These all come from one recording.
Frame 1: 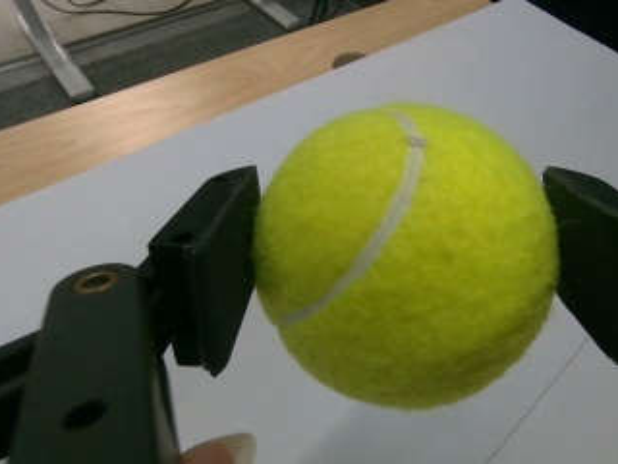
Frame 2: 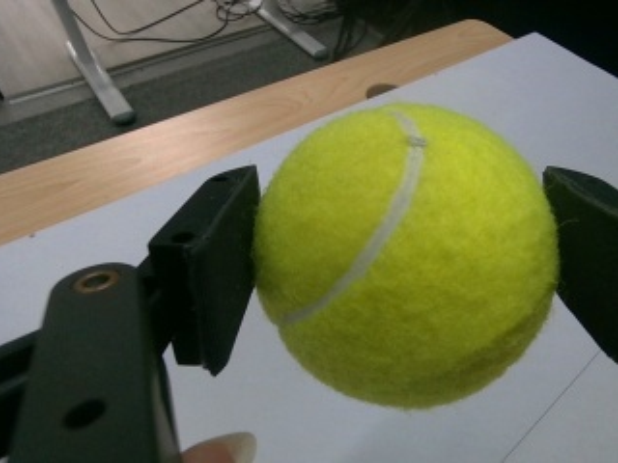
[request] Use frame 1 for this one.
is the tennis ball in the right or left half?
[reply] right
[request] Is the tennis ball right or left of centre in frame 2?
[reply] right
